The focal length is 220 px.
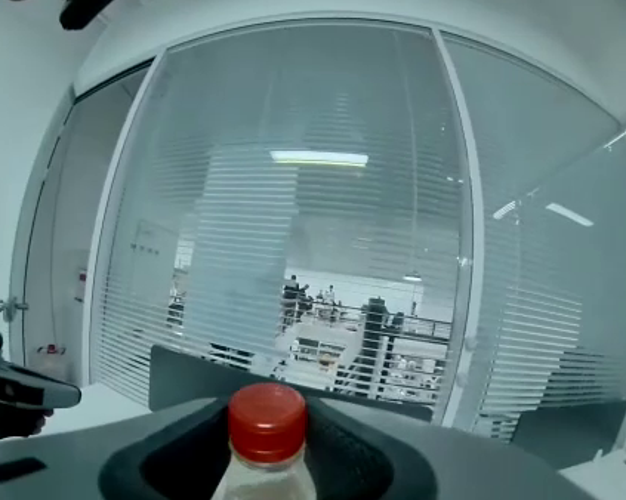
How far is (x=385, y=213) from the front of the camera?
62.6 centimetres

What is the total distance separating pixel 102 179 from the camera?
157.6 cm

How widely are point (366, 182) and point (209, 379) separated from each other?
70.8 centimetres

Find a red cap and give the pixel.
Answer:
(265,423)

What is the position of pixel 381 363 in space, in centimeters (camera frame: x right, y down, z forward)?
(19.2, 29.3, 55.2)

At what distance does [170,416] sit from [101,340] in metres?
0.98

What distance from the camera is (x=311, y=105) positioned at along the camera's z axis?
70.8 centimetres

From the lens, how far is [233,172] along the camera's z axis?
686 mm

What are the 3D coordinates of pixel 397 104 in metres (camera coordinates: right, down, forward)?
(0.285, -0.476, 0.692)

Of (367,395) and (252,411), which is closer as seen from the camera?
(252,411)

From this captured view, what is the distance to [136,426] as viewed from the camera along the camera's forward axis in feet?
0.15

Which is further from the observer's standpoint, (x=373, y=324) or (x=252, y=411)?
(x=373, y=324)

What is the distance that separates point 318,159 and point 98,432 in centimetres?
72.0

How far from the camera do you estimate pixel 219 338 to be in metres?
0.60

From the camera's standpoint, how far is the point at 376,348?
561 mm

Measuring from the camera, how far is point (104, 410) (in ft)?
1.30

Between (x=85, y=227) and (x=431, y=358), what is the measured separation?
256.3 centimetres
